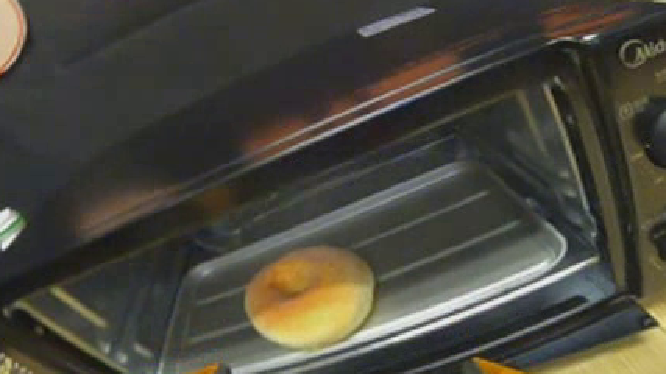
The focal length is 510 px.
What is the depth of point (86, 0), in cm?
55.8
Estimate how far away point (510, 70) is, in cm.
16.9
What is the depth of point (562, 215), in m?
0.231
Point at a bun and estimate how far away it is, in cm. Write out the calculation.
Location: (308, 296)
Endpoints: (249, 320), (374, 276)
Size in pixels = sqrt((374 - 249)**2 + (320 - 276)**2) = 133 px
Actual size ~ 7.0 cm
Distance = focal length * actual size / size in pixels = 510 * 7.0 / 133 = 26.8 cm
